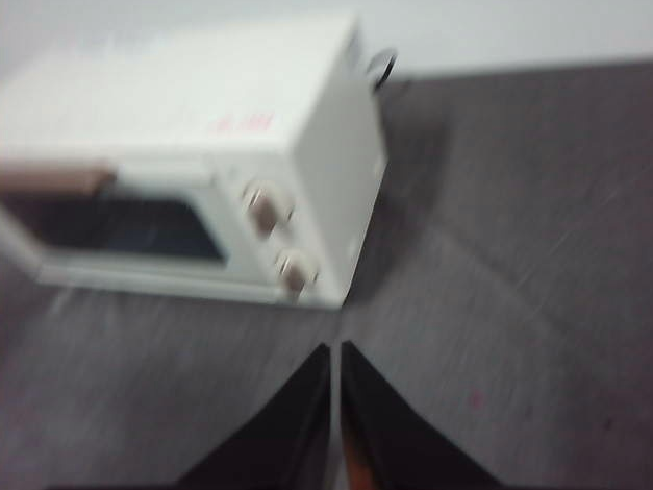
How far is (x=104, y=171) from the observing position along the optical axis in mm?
339

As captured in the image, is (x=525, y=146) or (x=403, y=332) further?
(x=525, y=146)

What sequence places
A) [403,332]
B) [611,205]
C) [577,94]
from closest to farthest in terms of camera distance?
[403,332]
[611,205]
[577,94]

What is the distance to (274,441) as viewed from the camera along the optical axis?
7.7 cm

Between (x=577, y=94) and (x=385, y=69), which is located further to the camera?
(x=385, y=69)

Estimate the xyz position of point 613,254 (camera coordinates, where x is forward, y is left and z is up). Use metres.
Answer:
(0.425, -0.261, -0.009)

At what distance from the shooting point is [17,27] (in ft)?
2.657

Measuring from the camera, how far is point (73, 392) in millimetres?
451

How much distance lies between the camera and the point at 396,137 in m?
0.622

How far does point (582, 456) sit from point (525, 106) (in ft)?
1.440

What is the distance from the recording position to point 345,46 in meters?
0.377

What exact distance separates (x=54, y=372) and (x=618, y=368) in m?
0.507

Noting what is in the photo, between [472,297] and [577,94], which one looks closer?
[472,297]

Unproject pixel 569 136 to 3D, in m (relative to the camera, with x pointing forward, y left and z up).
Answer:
(0.548, -0.284, 0.127)

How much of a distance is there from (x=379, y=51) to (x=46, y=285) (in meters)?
0.550

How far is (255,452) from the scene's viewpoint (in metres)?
0.074

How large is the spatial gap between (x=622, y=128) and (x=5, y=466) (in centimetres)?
71.3

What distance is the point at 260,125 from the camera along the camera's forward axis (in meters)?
0.306

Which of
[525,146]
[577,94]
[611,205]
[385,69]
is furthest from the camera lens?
[385,69]

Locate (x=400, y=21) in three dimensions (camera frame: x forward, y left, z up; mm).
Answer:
(665, -104, 316)

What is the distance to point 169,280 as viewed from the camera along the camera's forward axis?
1.534ft

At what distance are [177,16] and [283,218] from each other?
0.557 m

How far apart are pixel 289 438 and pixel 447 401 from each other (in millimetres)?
319
